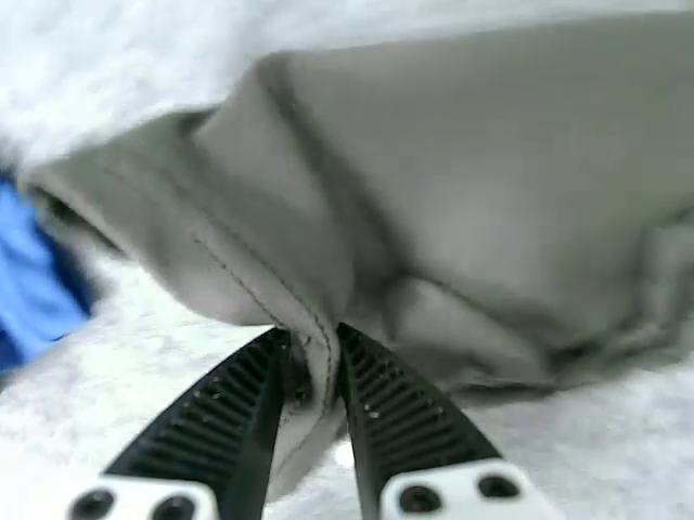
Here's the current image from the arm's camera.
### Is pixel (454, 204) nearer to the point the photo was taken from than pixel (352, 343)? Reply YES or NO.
NO

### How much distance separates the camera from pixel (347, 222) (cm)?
About 16.2 centimeters

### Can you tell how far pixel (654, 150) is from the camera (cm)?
About 15.6 centimeters

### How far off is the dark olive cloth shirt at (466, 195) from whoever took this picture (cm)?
About 16.0 centimeters

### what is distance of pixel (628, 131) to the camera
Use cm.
About 15.5 centimeters

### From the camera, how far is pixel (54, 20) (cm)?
About 15.7 centimeters

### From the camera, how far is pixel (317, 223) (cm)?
About 15.3 centimeters

